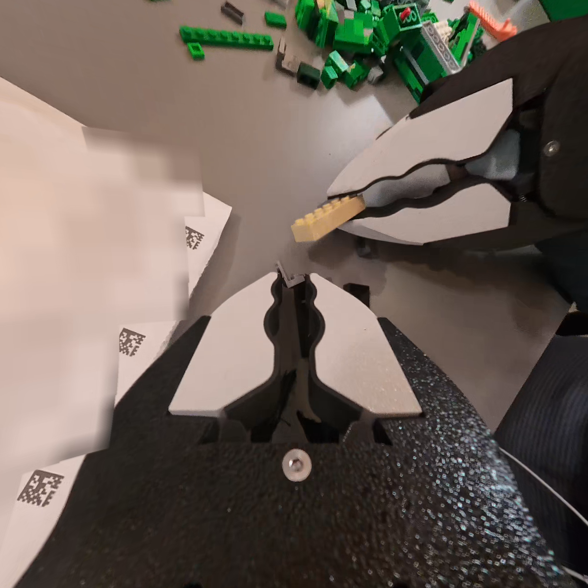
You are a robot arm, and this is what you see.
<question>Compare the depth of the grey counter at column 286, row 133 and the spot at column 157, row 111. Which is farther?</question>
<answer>The grey counter at column 286, row 133, it's more distant.</answer>
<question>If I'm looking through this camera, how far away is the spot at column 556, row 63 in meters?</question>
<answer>Roughly 0.101 m from the viewpoint.</answer>
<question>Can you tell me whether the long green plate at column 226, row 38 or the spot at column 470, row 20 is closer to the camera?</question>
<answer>The long green plate at column 226, row 38 is closest.</answer>
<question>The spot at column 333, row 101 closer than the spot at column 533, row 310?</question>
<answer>yes</answer>
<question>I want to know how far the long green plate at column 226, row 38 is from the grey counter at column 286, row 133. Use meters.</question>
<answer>Roughly 0.072 m in a straight line.</answer>
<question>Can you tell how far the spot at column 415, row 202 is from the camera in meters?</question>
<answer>The camera is 0.143 m from the spot at column 415, row 202.</answer>
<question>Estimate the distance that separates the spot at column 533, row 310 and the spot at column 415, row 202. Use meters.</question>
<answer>It's about 0.205 m.</answer>
